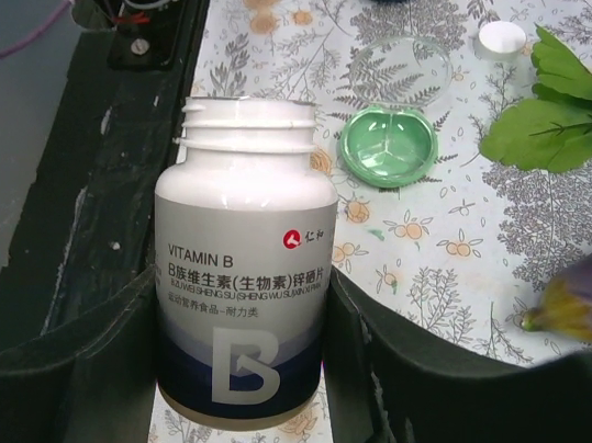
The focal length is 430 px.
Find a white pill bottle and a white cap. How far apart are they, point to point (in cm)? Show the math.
White pill bottle: at (245, 214), depth: about 9.6 cm
White cap: at (500, 42), depth: about 37.5 cm
Offset in the image plane: about 27.1 cm
Depth offset = 37.5 - 9.6 = 27.9 cm
Straight-line distance = sqrt(offset in the image plane^2 + depth offset^2) = sqrt(27.1^2 + 27.9^2) = 38.9 cm
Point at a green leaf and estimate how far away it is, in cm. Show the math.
Location: (514, 143)
Edges: (535, 168), (546, 100)
Span in the image = sqrt((546 - 535)^2 + (168 - 100)^2) = 69 px
Physical span: about 5.2 cm
Distance = focal length * physical span / span in the image = 430 * 5.2 / 69 = 32.4 cm
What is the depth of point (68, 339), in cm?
8.4
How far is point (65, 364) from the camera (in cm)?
6.7
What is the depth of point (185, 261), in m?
0.103
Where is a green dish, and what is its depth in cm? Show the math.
Location: (387, 144)
Edges: (341, 143), (436, 152)
Span in the image = sqrt((436 - 341)^2 + (152 - 143)^2) = 95 px
Physical span: about 7.2 cm
Distance = focal length * physical span / span in the image = 430 * 7.2 / 95 = 32.6 cm
